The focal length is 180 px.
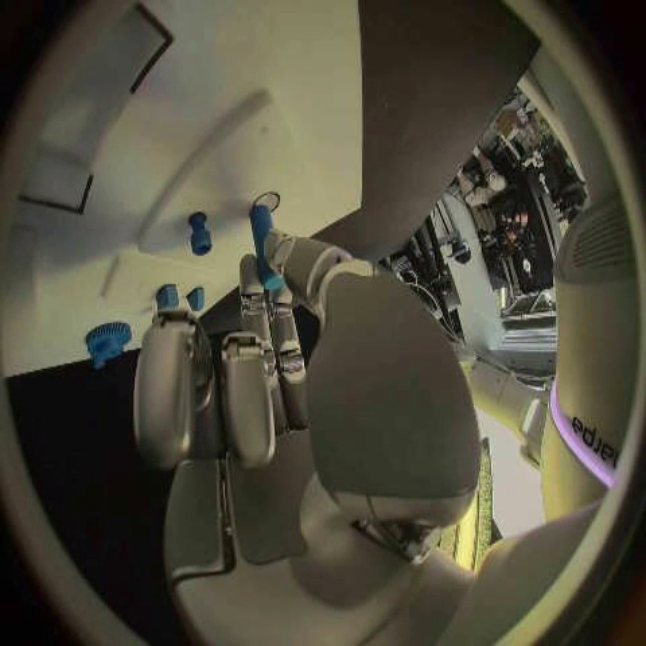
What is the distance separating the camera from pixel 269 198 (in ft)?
0.39

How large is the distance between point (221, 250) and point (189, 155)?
87 mm

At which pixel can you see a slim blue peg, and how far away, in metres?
(260, 230), 0.126 metres

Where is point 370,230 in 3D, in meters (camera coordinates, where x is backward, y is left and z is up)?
(-0.294, -0.093, 0.128)

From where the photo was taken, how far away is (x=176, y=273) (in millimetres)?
131

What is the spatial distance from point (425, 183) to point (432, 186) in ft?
0.09

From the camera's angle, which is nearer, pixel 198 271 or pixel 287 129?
pixel 287 129

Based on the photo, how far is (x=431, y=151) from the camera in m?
0.14

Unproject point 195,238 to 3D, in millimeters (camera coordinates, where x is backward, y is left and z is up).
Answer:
(-91, 75, 41)

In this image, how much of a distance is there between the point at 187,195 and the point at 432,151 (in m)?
0.23

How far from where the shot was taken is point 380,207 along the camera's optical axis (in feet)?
0.76

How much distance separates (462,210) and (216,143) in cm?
305.0

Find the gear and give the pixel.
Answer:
(108, 339)

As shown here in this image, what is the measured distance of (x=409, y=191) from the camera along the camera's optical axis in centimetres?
21.5

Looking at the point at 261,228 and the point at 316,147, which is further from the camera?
the point at 261,228

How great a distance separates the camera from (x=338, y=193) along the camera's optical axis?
159 mm

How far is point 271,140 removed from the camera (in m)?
0.08

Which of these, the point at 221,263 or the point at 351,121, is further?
the point at 221,263

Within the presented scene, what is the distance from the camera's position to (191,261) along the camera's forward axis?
13.1 cm
